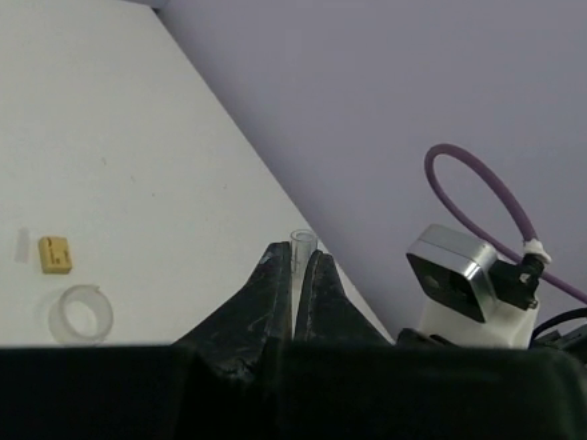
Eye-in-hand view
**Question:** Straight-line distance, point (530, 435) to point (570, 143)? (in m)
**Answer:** I get 0.722 meters.

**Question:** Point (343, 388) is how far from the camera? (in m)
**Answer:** I'd estimate 0.033 meters.

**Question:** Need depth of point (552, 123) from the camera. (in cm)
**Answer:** Approximately 65.9 centimeters.

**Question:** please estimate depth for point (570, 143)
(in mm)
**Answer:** Depth: 655 millimeters.

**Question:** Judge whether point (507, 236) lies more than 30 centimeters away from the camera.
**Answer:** yes

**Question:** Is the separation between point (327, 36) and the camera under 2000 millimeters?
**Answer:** yes

